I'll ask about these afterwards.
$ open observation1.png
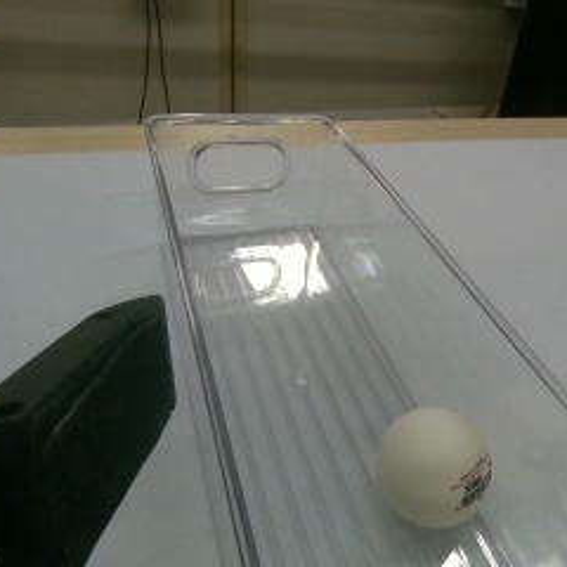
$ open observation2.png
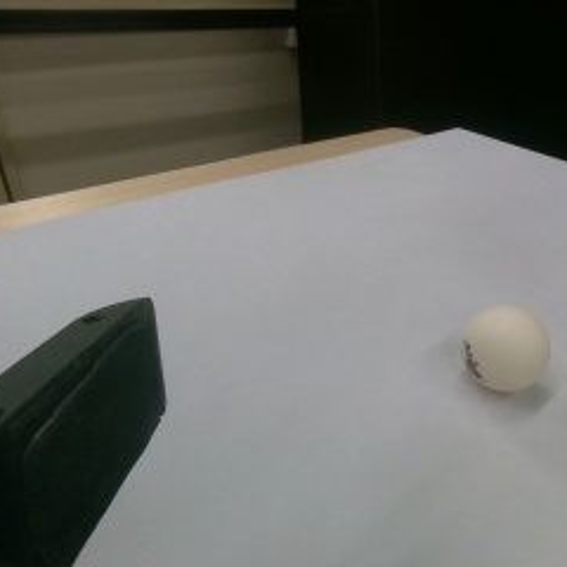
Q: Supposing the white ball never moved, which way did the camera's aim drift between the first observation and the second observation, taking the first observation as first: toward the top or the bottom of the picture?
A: the bottom
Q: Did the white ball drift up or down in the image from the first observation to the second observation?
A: up
